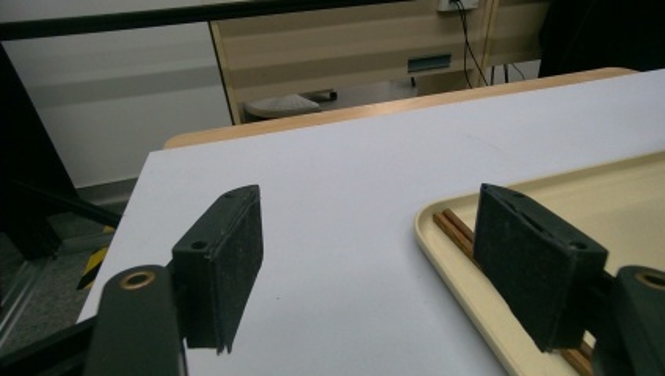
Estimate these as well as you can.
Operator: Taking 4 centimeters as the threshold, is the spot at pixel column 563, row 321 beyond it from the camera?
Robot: Yes
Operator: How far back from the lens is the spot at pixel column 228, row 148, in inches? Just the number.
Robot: 15.4
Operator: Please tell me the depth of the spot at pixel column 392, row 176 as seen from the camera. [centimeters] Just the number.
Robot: 32.1
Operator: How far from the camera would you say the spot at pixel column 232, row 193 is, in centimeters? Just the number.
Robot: 9.6
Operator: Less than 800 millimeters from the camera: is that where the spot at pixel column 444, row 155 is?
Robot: Yes
